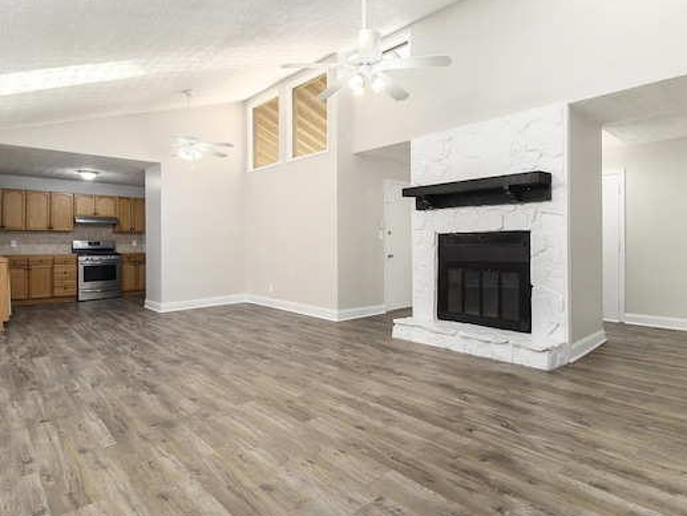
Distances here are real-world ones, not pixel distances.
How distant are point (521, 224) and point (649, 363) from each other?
5.68ft

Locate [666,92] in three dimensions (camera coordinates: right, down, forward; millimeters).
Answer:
(2789, -1431, 3597)

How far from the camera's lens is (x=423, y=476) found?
2.02m

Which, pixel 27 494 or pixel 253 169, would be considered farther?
pixel 253 169

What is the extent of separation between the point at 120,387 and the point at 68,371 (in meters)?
0.81

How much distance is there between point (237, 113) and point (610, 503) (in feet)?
25.3

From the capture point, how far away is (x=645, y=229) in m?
5.77

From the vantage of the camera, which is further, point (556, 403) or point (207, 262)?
point (207, 262)

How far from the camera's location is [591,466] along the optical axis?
2.12 metres

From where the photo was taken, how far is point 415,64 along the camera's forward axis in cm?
355

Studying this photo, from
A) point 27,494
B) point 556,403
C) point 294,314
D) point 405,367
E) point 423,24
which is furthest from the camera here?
point 294,314

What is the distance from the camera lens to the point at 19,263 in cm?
778

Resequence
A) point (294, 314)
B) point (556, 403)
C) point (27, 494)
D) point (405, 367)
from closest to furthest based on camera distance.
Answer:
point (27, 494) < point (556, 403) < point (405, 367) < point (294, 314)

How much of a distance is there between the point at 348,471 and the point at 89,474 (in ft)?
4.19

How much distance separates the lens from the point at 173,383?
133 inches

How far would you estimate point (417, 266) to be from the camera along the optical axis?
5.15 metres

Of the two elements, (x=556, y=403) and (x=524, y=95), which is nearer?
(x=556, y=403)

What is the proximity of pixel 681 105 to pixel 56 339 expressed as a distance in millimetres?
7158

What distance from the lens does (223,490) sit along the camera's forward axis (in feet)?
6.28

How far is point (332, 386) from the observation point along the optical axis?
10.9 feet

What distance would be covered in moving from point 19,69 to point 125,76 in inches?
40.5

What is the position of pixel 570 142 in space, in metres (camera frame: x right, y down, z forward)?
(2.16, -1.10, 3.96)

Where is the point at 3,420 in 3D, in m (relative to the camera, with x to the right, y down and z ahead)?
(-2.19, 1.05, 2.66)
